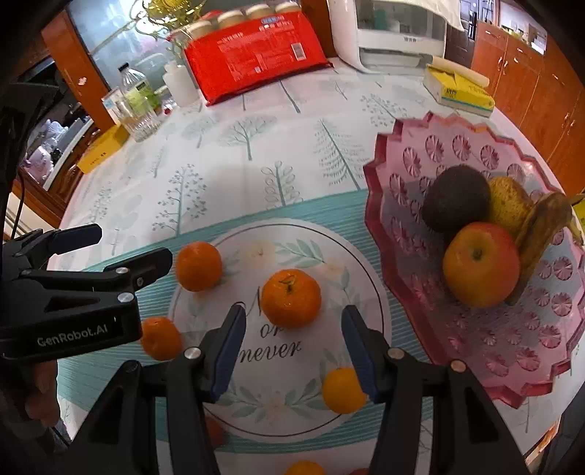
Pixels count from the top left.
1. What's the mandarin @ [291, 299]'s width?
Approx. 4.4 centimeters
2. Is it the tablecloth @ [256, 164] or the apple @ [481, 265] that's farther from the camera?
The tablecloth
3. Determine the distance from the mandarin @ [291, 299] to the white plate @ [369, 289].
Approx. 7.0 centimeters
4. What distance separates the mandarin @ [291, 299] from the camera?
Approx. 14.9 centimeters
